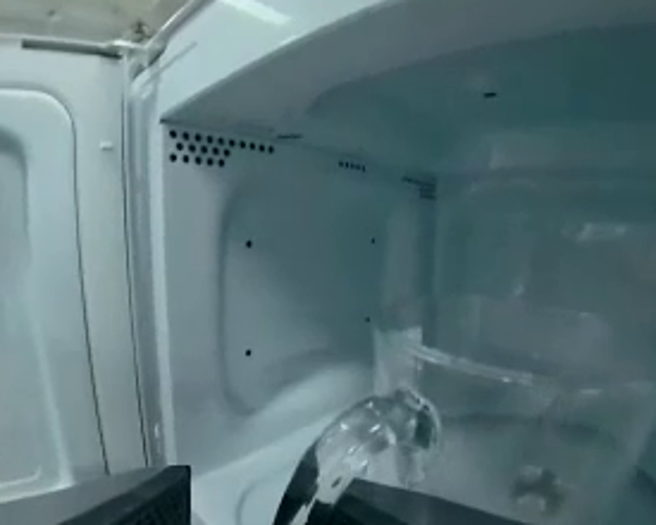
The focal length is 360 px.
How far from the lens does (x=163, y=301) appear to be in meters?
0.137

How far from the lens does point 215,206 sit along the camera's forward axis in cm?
15.4

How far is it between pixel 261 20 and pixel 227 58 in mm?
17

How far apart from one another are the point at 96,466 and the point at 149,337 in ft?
0.217

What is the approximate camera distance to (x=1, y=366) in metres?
0.104

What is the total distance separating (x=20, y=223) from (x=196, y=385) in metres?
0.105

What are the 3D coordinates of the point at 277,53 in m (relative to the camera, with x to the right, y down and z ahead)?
(-0.012, -0.058, 0.093)

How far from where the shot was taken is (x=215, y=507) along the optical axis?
0.142 meters

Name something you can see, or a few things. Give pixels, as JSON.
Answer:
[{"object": "clear glass cup", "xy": [552, 397]}]

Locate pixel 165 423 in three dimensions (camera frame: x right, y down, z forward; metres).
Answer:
(-0.073, 0.074, 0.144)

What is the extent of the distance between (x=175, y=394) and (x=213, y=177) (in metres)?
0.101

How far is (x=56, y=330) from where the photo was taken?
0.368 ft

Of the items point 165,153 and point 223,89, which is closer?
point 223,89

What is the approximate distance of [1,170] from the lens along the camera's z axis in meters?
0.098

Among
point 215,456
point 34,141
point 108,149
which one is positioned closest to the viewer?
point 34,141

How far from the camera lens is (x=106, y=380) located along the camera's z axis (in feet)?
0.416

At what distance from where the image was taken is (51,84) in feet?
0.341

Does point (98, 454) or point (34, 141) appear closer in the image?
point (34, 141)
